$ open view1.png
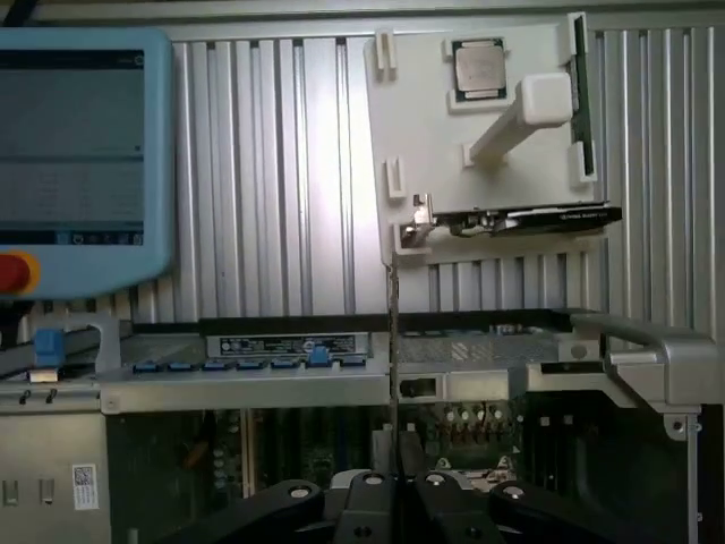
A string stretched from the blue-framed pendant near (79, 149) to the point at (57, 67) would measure 2.8 in.
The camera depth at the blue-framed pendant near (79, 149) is 14.7 in.
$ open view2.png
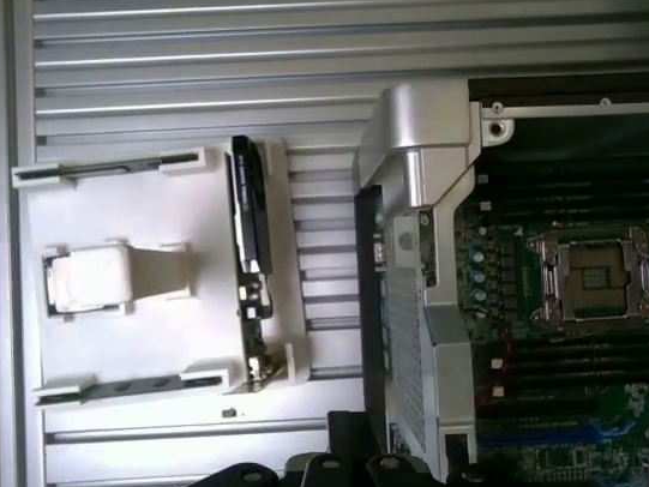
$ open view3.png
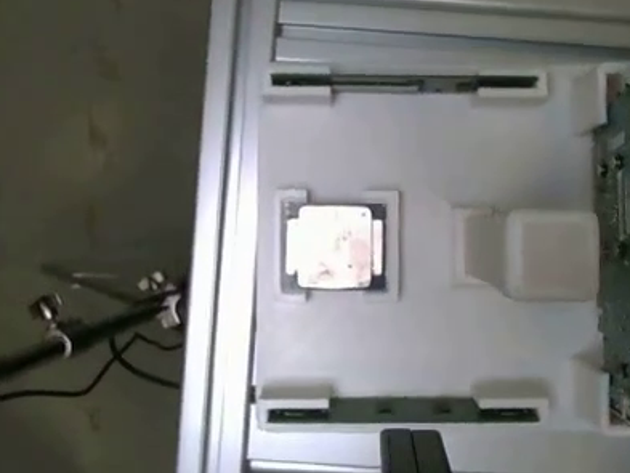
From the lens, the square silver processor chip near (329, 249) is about 12.7 in away.
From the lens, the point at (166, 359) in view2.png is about 14.3 in away.
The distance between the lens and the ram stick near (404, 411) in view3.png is 12.6 in.
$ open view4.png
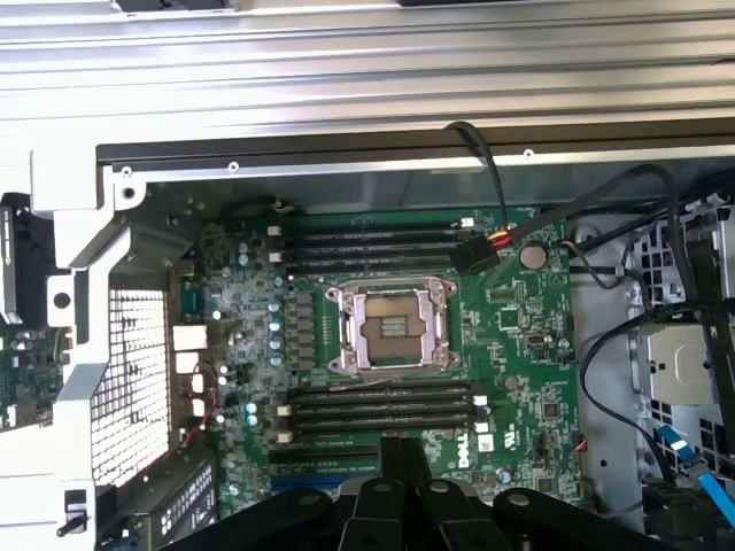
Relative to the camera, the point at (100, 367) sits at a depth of 8.6 in.
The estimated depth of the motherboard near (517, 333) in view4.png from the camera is 14.1 in.
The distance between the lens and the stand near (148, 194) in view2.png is 14.6 in.
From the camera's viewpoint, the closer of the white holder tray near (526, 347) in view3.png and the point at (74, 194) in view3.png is the white holder tray near (526, 347) in view3.png.
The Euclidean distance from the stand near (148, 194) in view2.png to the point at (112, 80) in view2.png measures 4.0 in.
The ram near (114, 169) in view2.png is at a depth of 14.1 in.
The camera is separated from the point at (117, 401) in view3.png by 49.1 in.
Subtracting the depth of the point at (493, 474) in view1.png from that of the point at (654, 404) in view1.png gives -5.9 in.
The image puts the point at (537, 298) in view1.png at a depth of 16.3 in.
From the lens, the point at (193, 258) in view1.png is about 16.1 in away.
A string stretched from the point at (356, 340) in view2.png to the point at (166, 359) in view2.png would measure 5.9 in.
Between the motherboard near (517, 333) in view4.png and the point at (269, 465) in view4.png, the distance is 8.7 in.
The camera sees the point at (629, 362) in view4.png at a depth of 14.4 in.
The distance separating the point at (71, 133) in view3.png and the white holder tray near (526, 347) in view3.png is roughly 44.6 in.
